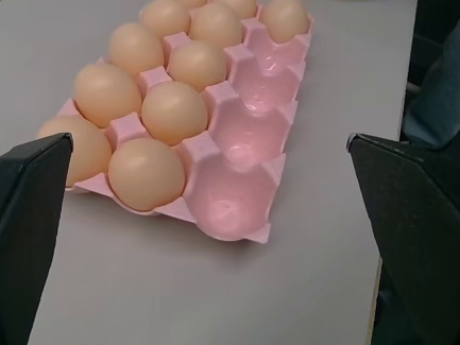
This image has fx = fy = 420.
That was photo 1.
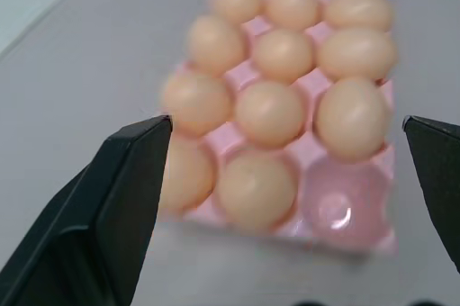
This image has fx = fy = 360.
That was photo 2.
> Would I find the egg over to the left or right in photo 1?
Left.
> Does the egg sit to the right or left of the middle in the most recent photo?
Right.
